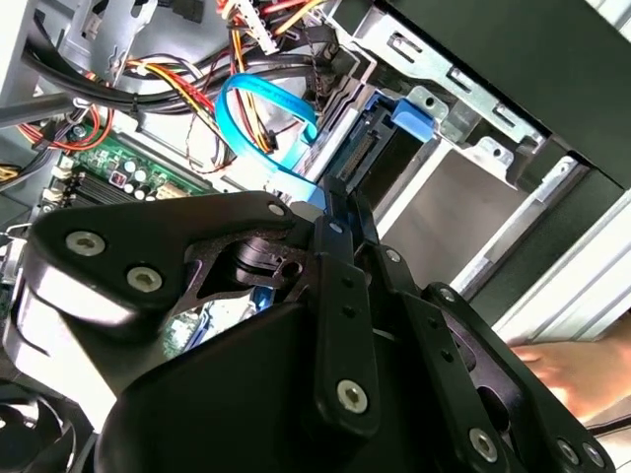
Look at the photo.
between the spot at (98,229) and the spot at (559,117) which is further from camera
Answer:
The spot at (559,117).
What's the camera-distance offset of the spot at (403,163) beyond the spot at (256,399)? Report lengths in m.
Answer:
0.097m.
What distance is the spot at (85,197) from the camera at? Report lengths in m.
Answer:
0.302m.
From the spot at (403,163), how far is the spot at (256,399)? Report lengths in m.
Answer:
0.123m.
Estimate the distance between the camera and the spot at (483,448). Report lengths in m.
Answer:
0.065m.
